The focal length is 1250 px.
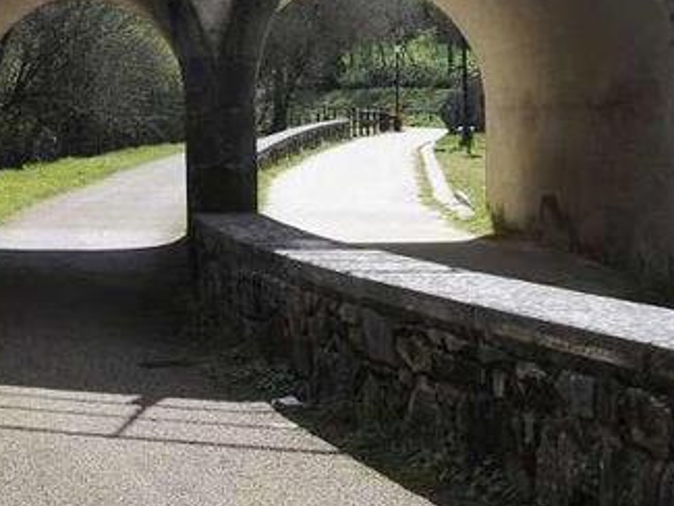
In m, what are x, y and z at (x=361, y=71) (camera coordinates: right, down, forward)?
(1.26, -9.54, 66.22)

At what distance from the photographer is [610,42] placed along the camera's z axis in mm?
12118

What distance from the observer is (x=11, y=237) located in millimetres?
16560

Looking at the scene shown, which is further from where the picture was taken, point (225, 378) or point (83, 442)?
point (225, 378)

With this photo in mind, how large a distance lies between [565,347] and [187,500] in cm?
167

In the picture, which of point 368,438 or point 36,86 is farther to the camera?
point 36,86

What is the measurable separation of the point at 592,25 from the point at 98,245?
6834 millimetres

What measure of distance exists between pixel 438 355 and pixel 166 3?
609 centimetres

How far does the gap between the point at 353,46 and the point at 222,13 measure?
46.8m

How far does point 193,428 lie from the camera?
6.60m

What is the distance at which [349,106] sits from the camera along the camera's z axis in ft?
195

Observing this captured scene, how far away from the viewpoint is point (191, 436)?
642 centimetres

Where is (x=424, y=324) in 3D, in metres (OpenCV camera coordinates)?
(0.38, 0.32, 5.84)

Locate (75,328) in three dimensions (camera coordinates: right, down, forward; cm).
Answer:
(-209, 62, 987)

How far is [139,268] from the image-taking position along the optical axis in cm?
1369

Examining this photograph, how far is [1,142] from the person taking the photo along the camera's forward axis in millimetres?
30078

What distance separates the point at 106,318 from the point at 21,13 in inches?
286

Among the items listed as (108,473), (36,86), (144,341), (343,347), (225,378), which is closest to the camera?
(108,473)

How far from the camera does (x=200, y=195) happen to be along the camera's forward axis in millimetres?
11096

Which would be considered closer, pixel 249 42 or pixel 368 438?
pixel 368 438

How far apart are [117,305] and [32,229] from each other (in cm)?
715

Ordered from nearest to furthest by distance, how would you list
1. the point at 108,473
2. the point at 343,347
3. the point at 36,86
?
the point at 108,473, the point at 343,347, the point at 36,86

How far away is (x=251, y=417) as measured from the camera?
682 centimetres
